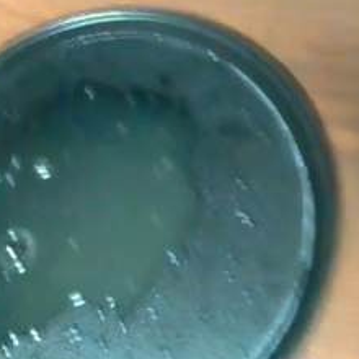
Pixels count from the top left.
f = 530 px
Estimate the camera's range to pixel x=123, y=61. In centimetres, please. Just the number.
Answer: 46.8
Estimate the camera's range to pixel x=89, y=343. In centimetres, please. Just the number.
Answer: 40.0
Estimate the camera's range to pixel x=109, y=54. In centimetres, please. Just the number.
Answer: 47.2
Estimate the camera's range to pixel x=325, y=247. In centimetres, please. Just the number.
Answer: 39.4
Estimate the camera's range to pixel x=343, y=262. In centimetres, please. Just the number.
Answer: 39.5
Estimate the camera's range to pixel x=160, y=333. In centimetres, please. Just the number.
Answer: 39.6
